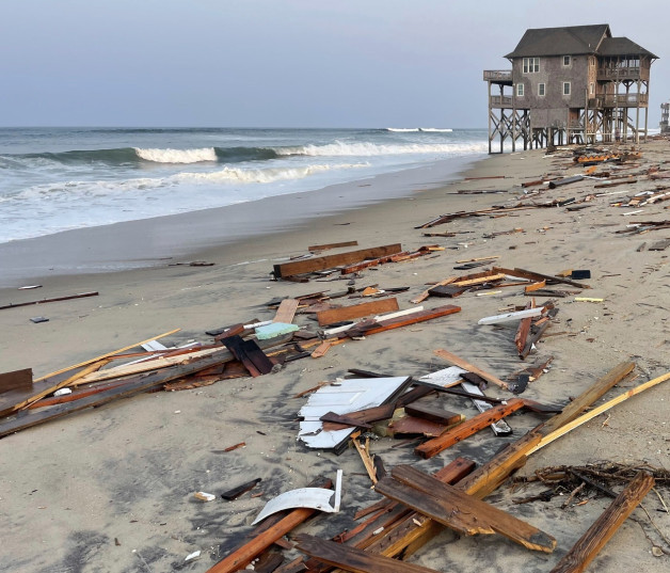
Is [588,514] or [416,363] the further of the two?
[416,363]

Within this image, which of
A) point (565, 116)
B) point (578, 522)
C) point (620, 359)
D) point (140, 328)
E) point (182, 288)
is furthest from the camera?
point (565, 116)

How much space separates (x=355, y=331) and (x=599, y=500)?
10.4 ft

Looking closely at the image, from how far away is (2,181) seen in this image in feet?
89.1

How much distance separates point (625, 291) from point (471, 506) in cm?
447

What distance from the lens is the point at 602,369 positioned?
478cm

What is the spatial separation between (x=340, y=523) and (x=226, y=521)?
2.01ft

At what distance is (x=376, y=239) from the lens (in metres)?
12.1

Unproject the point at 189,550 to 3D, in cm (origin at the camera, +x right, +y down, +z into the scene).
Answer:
(-71, 129, 313)

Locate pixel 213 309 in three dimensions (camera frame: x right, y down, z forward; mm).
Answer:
(-1455, 282, 7703)

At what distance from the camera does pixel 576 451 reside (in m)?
3.65

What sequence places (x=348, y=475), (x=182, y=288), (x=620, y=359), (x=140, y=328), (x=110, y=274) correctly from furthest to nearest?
(x=110, y=274)
(x=182, y=288)
(x=140, y=328)
(x=620, y=359)
(x=348, y=475)

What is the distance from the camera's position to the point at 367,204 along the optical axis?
19.1 m

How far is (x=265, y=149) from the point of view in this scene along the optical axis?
52.8m

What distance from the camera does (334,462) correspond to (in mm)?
3799

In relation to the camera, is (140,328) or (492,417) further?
(140,328)

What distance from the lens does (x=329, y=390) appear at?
15.6ft

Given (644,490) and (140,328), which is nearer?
(644,490)

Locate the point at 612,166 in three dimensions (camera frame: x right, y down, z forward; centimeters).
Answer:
(923, -397, 2130)

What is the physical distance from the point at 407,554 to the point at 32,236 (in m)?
14.9

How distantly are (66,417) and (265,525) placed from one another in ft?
7.64

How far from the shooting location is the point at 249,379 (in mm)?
5297

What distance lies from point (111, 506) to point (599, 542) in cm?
253
